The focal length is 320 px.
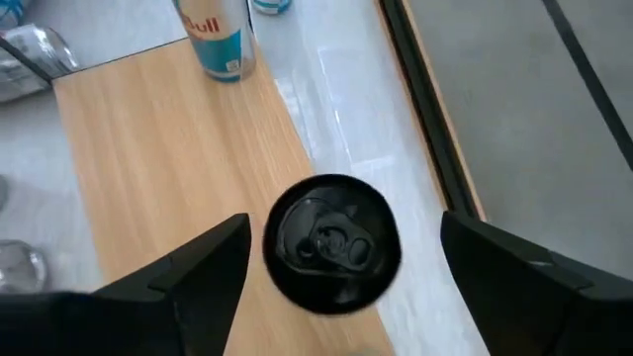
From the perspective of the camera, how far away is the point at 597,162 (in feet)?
4.201

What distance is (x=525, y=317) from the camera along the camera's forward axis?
2.76 inches

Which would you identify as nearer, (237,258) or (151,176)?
(237,258)

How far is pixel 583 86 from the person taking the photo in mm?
1370

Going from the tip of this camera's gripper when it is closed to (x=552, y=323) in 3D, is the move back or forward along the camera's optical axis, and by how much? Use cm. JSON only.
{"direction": "back", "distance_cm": 4.6}

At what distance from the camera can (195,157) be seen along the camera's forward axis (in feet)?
0.957

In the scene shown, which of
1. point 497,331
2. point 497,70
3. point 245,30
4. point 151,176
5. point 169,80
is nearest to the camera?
point 497,331

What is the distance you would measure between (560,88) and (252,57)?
156.3cm

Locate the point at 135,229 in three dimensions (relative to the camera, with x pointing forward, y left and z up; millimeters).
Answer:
(271, 151, -44)

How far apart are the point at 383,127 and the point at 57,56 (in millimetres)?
340

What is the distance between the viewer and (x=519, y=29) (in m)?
1.434

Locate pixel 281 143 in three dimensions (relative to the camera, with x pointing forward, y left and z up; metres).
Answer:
(0.299, 0.030, 0.032)

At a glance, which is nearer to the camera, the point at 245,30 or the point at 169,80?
the point at 245,30

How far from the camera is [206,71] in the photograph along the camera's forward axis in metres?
0.299

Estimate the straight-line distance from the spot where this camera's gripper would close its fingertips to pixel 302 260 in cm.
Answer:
2.1

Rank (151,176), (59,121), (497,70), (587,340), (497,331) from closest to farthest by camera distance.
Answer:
(587,340)
(497,331)
(151,176)
(59,121)
(497,70)

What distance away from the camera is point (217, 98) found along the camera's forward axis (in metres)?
0.308

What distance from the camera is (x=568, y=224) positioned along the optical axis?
1205 millimetres

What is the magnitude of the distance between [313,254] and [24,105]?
0.401m

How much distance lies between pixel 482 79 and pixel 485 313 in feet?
4.930

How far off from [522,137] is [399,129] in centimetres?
120.4

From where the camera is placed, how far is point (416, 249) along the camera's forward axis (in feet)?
1.054

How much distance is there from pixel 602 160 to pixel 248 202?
1585 mm

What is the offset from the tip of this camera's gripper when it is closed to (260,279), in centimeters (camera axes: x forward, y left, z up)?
(15.6, 5.4, -6.5)

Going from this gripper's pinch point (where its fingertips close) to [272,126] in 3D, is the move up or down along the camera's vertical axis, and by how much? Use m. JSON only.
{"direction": "up", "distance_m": 0.068}

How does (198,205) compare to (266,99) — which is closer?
(198,205)

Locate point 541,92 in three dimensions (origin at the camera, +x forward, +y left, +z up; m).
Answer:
(1.350, -0.968, 0.364)
